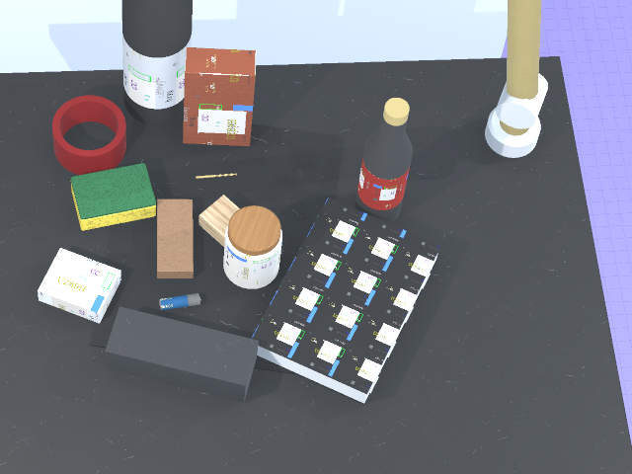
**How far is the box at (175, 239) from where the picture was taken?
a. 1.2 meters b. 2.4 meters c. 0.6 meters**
b

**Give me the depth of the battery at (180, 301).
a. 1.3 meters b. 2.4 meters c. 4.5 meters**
b

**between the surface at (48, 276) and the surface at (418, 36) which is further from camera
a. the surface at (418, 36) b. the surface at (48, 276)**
a

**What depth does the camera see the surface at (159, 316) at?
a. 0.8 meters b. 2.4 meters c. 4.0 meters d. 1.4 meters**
b

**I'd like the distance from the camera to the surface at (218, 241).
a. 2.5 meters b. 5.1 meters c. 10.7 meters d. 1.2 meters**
a

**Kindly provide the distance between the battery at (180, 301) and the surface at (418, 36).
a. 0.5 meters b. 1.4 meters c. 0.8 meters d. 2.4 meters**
c

